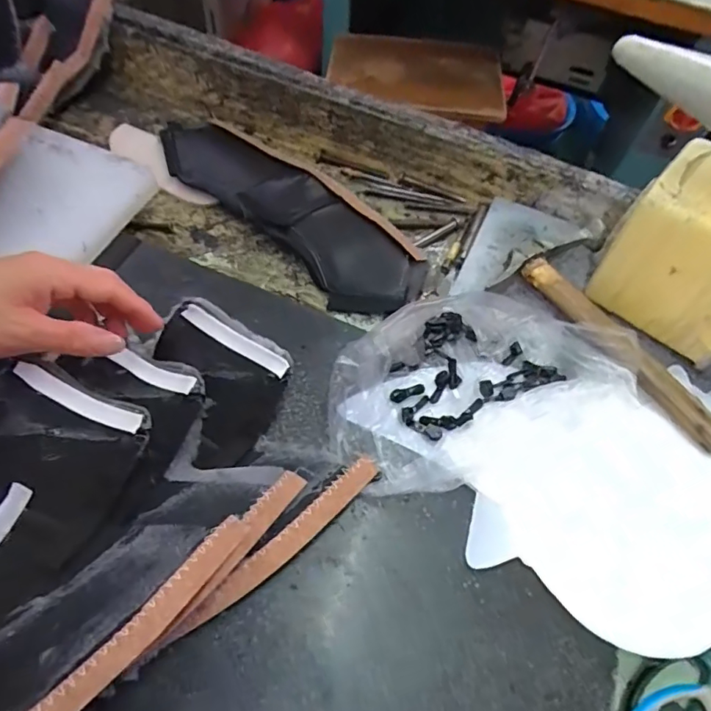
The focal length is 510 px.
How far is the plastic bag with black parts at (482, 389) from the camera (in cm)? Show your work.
Edges: (341, 458), (587, 335)
True size: about 20.1 cm
Size in pixels = sqrt((587 - 341)^2 + (458 - 335)^2) = 275 px
Distance from the camera = focal length * true size / size in pixels = 510 * 20.1 / 275 = 37.3 cm
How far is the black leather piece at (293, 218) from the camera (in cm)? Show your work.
Edges: (172, 124), (394, 311)
True size: about 30.3 cm
Size in pixels = sqrt((394 - 172)^2 + (311 - 124)^2) = 290 px
Distance from the camera = focal length * true size / size in pixels = 510 * 30.3 / 290 = 53.3 cm
